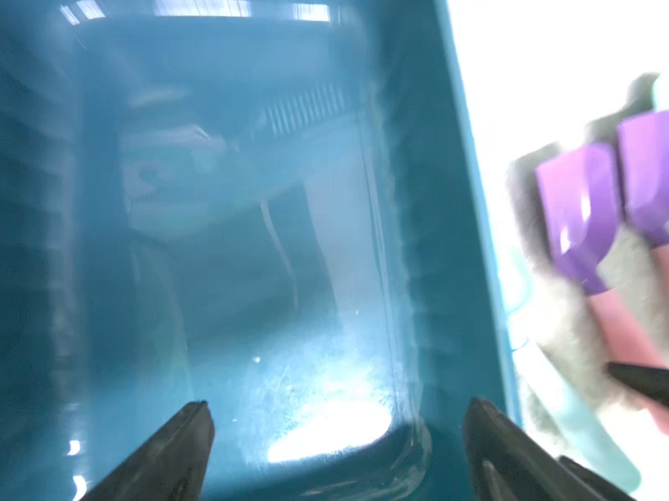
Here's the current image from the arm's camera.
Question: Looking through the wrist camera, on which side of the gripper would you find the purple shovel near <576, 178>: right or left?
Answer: right

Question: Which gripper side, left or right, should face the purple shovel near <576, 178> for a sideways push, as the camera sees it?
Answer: right

